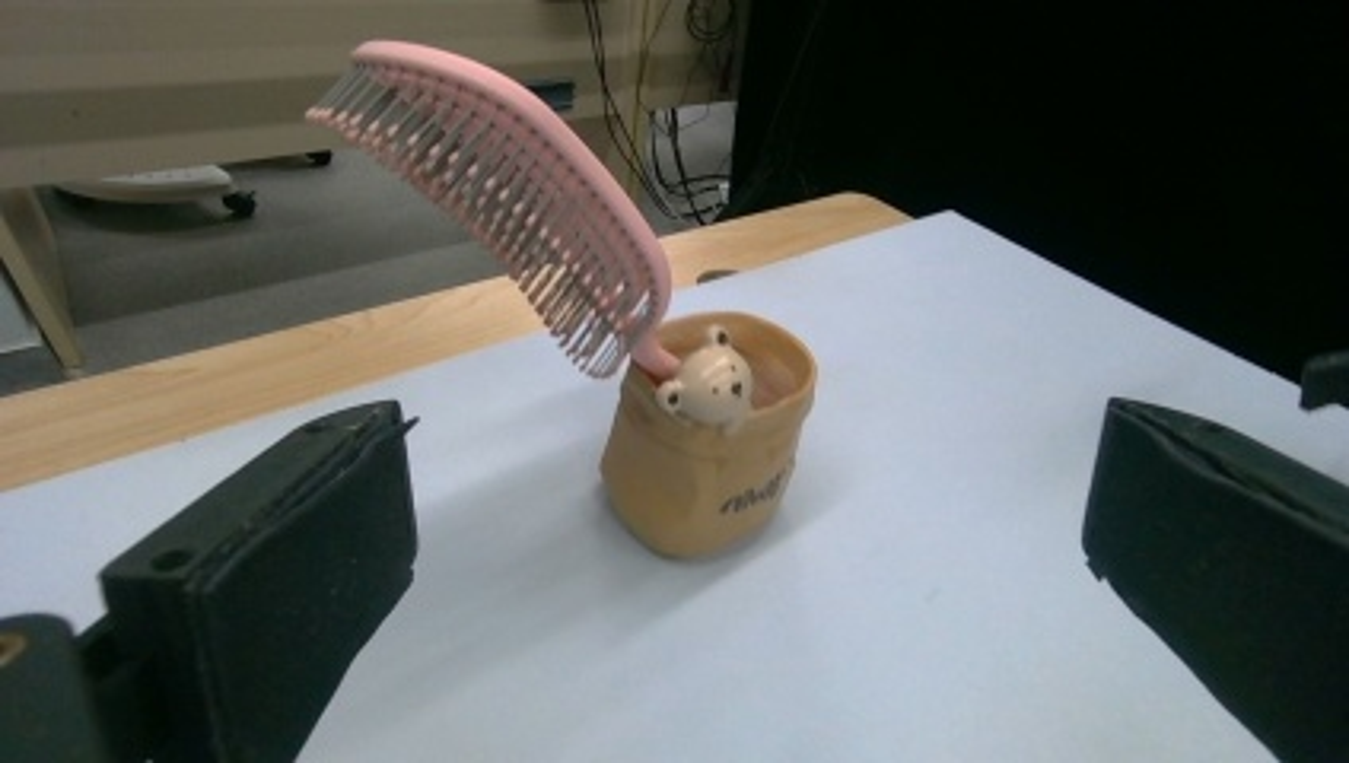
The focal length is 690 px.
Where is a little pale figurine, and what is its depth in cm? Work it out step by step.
Location: (704, 395)
Edges: (685, 360), (746, 411)
Apparent size = √((746 − 685)² + (411 − 360)²) = 80 px
Real size ≈ 2.7 cm
Depth = focal length × real size / apparent size = 690 × 2.7 / 80 = 23.3 cm
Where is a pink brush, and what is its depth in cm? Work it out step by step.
Location: (443, 119)
Edges: (358, 48), (658, 323)
Apparent size = √((658 − 358)² + (323 − 48)²) = 407 px
Real size ≈ 11.0 cm
Depth = focal length × real size / apparent size = 690 × 11.0 / 407 = 18.6 cm
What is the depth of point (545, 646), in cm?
25.5
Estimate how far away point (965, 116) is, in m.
1.361
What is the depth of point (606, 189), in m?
0.191
